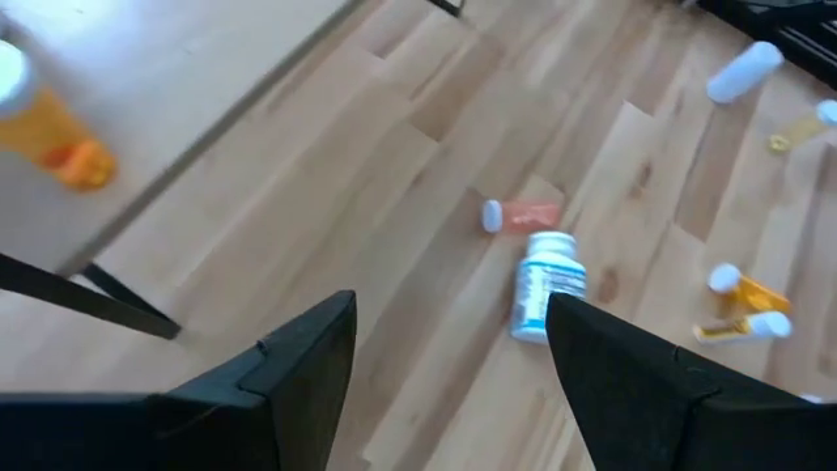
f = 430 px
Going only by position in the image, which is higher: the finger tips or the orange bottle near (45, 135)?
The orange bottle near (45, 135)

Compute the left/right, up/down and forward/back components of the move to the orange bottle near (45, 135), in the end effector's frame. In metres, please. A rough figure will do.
0.14 metres to the left, 0.04 metres up and 0.05 metres forward

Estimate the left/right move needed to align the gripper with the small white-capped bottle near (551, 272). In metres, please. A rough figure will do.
0.09 metres to the right

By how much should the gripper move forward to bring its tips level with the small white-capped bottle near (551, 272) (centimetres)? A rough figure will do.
Approximately 20 centimetres

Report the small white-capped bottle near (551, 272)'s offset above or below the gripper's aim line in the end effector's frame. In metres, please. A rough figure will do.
0.08 metres down

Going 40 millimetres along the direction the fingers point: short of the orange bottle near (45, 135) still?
Yes

